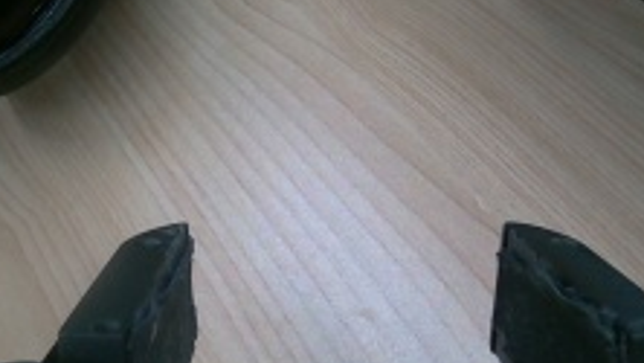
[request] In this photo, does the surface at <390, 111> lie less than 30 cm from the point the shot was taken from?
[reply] Yes
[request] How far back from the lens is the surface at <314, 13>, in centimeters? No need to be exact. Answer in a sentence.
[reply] Along the camera's viewing axis, the surface at <314, 13> is 23 cm out.
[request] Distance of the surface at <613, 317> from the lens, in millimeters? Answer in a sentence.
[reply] The camera sees the surface at <613, 317> at a depth of 72 mm.
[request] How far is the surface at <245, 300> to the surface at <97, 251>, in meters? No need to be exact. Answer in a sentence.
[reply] The surface at <245, 300> and the surface at <97, 251> are 0.05 m apart.
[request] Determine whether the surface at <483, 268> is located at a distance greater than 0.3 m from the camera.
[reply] No
